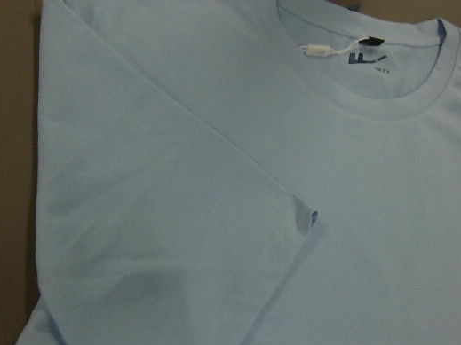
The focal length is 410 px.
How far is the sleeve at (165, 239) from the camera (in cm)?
26.1
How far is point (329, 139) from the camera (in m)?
0.323
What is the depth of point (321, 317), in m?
0.289
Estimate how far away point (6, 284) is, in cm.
23.2
